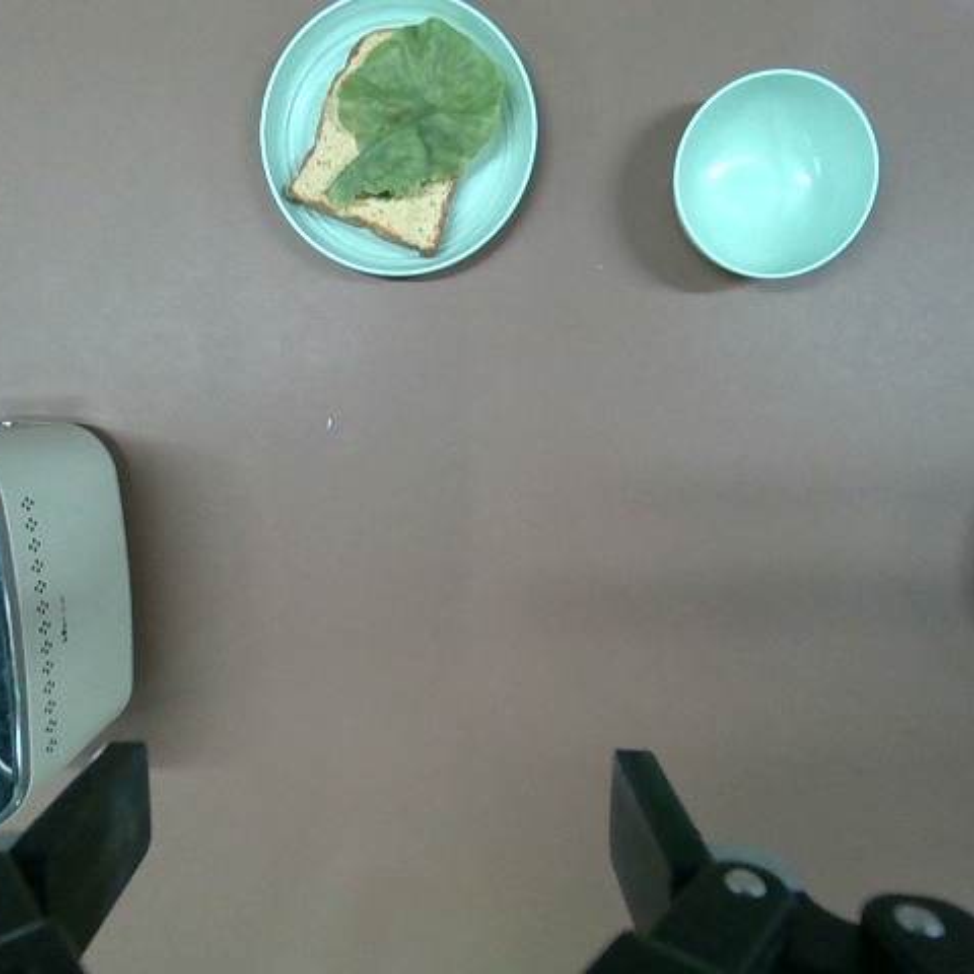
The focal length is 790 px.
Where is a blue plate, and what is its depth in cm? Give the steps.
Location: (494, 183)
Opposite edges: (260, 137), (536, 137)
Span in the image = 536 - 260 = 276 px
Physical span ≈ 20.0 cm
Depth = focal length · physical span / span in the image = 790 · 20.0 / 276 = 57.2 cm
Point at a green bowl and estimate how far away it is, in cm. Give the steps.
Location: (778, 157)
Opposite edges: (776, 70), (776, 276)
Span in the image = 276 - 70 = 206 px
Physical span ≈ 13.4 cm
Depth = focal length · physical span / span in the image = 790 · 13.4 / 206 = 51.4 cm
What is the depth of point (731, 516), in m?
0.605
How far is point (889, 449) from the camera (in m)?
0.592
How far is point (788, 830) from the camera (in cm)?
63.6
